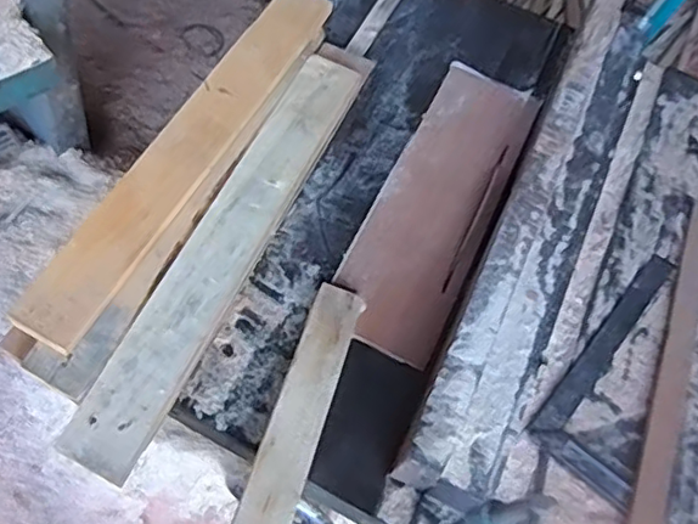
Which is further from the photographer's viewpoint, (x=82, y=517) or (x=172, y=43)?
(x=172, y=43)

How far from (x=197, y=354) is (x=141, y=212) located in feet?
0.559

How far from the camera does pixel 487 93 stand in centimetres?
101.9

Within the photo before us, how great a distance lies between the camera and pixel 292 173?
2.706ft

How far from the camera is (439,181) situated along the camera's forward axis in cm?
92.3

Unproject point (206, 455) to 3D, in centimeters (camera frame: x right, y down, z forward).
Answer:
(-25.3, 34.2, 119.7)

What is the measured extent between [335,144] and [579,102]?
0.317 meters

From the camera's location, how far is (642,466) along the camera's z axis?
0.783 meters

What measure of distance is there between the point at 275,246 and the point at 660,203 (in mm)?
507

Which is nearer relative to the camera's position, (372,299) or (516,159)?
(372,299)

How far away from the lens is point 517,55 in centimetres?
106.9

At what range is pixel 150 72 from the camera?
182.6cm

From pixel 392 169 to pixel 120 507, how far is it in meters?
0.749

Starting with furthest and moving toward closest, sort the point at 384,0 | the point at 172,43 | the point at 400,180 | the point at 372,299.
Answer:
the point at 172,43
the point at 384,0
the point at 400,180
the point at 372,299

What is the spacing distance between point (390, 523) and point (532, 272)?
1.024 feet

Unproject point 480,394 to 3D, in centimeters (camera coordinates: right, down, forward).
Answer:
(12.4, 13.1, 72.0)

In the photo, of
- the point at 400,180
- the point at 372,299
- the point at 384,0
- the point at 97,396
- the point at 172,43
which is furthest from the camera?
the point at 172,43

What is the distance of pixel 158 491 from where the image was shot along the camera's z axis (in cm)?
117.6

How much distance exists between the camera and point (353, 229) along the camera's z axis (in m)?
0.856

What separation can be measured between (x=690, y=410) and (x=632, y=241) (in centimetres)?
21.3

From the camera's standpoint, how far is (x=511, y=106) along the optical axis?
3.327 ft

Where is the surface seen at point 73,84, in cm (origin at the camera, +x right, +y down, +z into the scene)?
(-53.9, -35.0, 129.7)

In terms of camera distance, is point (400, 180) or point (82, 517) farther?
point (82, 517)
